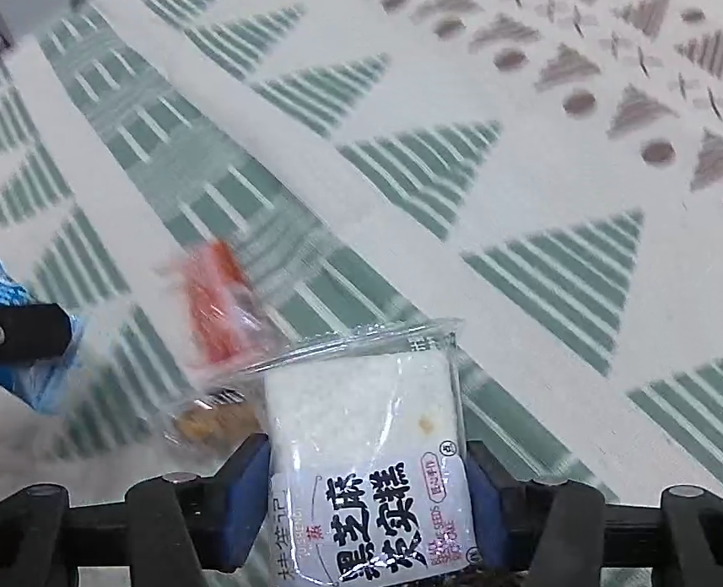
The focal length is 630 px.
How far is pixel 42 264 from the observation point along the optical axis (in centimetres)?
29.1

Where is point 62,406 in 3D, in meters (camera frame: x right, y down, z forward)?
(-0.124, 0.047, 0.238)

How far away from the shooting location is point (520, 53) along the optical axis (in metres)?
0.31

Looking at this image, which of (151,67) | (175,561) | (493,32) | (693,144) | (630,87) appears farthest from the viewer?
(151,67)

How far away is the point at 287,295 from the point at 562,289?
0.11 metres

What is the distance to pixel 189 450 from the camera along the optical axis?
21.7 centimetres

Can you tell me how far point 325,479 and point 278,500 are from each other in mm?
11

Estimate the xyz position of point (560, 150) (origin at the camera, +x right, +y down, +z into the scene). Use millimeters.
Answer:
(90, -65, 271)

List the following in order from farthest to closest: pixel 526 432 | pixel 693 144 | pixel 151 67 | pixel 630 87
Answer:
pixel 151 67, pixel 630 87, pixel 693 144, pixel 526 432

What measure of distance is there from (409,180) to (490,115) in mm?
57

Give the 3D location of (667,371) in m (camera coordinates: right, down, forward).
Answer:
(0.106, 0.027, 0.200)

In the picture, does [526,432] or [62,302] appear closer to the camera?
[526,432]

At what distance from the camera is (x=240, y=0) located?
1.279 feet

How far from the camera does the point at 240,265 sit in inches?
10.40

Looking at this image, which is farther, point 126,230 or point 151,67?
point 151,67

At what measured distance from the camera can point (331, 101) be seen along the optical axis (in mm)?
313

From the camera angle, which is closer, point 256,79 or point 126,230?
point 126,230

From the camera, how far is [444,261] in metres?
0.25

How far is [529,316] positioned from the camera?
22.4cm

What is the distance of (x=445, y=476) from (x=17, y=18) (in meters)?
1.46

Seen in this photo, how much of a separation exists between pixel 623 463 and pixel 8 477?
0.23m

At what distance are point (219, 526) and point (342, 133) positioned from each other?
9.18 inches

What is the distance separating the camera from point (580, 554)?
2.85 inches
